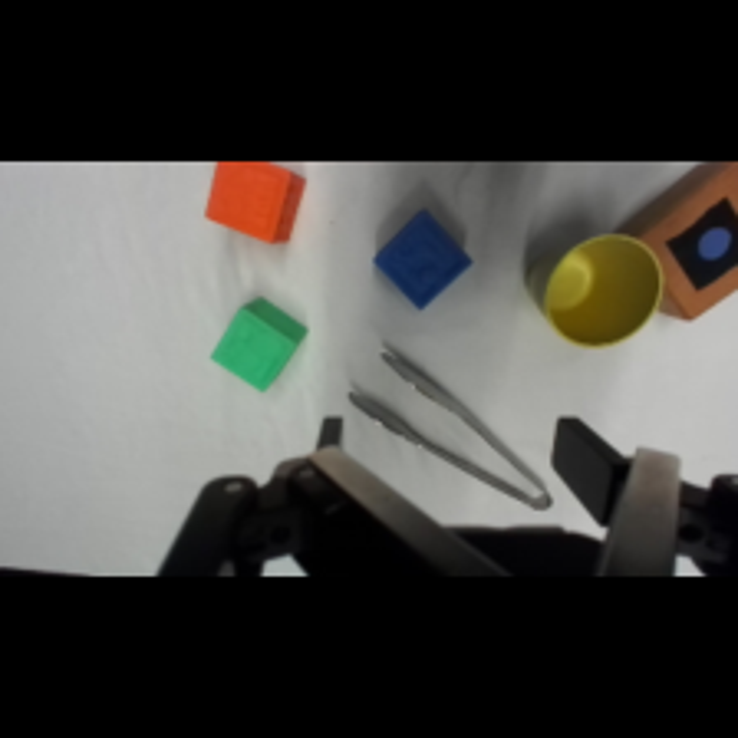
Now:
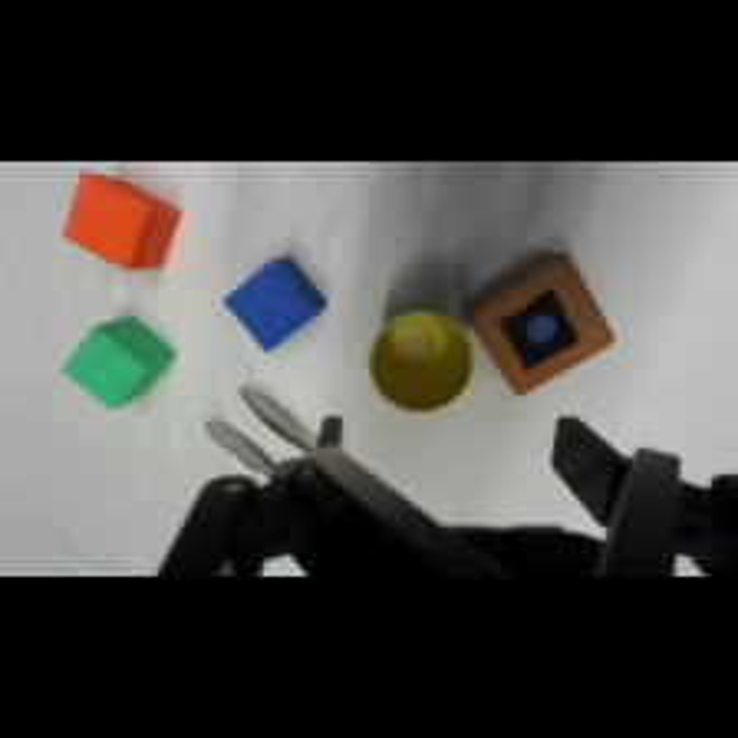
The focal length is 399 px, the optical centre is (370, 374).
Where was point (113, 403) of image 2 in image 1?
[263, 384]
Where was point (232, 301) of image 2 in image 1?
[381, 260]
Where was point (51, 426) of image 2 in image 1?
[185, 421]
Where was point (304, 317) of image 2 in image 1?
[458, 268]
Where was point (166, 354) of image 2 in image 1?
[300, 331]
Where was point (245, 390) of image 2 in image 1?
[386, 356]
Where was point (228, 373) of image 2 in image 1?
[362, 344]
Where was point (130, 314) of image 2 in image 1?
[259, 295]
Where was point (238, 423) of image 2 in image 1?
[379, 392]
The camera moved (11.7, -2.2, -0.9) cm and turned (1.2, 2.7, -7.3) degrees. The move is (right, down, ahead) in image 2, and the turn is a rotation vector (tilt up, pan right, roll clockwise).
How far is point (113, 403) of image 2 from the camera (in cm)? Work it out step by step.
In image 1: (263, 384)
Lens distortion: small
Without the rotation = (263, 384) rotated by (-1.2, -2.7, 7.3) degrees = (242, 377)
Parallax in x = 242 − 113 = 129 px
Pixels from centre = 242 − 370 = -128 px
Depth = (focal length × move right − pixels from centre × move ahead) / parallax = (399 × 11.7 − (-128) × (-0.9)) / 129 = (4668.3 − 115.2) / 129 = 4553.1 / 129 = 35.3 cm
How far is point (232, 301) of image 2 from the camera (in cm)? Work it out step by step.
In image 1: (381, 260)
Lens distortion: small
Without the rotation = (381, 260) rotated by (-1.2, -2.7, 7.3) degrees = (376, 270)
Parallax in x = 376 − 232 = 144 px
Pixels from centre = 376 − 370 = 6 px
Depth = (focal length × move right − pixels from centre × move ahead) / parallax = (399 × 11.7 − 6 × (-0.9)) / 144 = (4668.3 − (-5.4)) / 144 = 4673.7 / 144 = 32.5 cm
